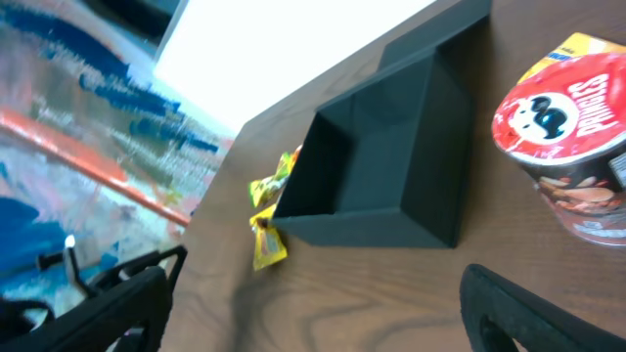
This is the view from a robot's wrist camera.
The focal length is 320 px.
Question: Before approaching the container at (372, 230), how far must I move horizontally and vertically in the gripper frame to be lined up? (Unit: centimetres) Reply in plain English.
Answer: The alignment correction needed for the container at (372, 230) in gripper coordinates is 5.6 centimetres right and 9.8 centimetres down.

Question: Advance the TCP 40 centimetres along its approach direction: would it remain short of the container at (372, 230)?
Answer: no

